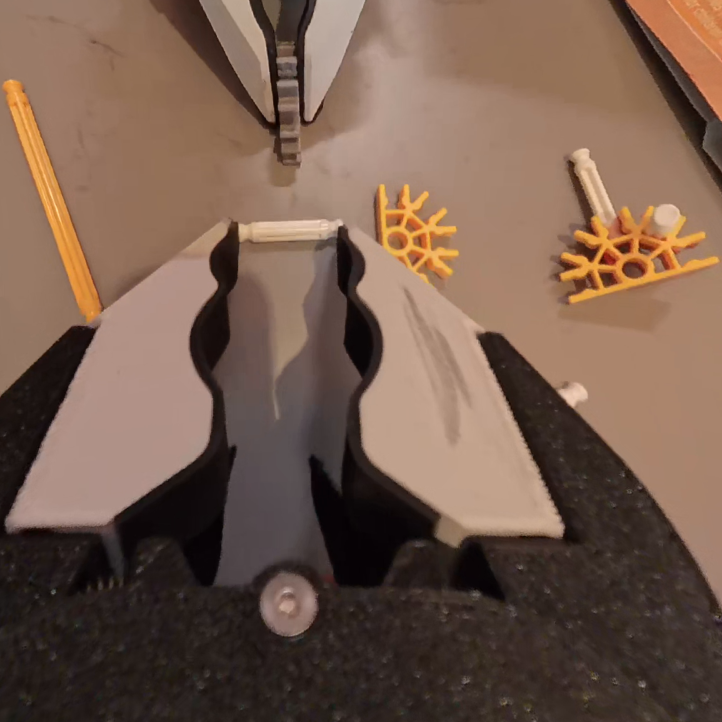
Q1. When you look at this photo, can you tell me which of the two, the surface at (652,60) or the white rod located at (289,229), is positioned farther away from the camera that took it?
A1. The surface at (652,60)

Q2. For the yellow connector located at (413,234) and the surface at (65,392), whose distance to the camera is larger?
A2. The yellow connector located at (413,234)

Q3. what is distance of the grey connector located at (289,117) to the camera
[millimeters]
A3. 142mm

Q4. How far from the camera would you say the yellow rod located at (49,195) is? [millimeters]
A4. 136mm

Q5. Which is farther away in this picture, the surface at (383,380) or the surface at (62,313)?
A5. The surface at (62,313)

Q6. Next, the distance between the grey connector located at (289,117) and the yellow rod located at (49,195). [millimeters]
A6. 77mm

Q7. quick q: the surface at (392,149) under 92mm from the cam? (Y/N)
A7. N

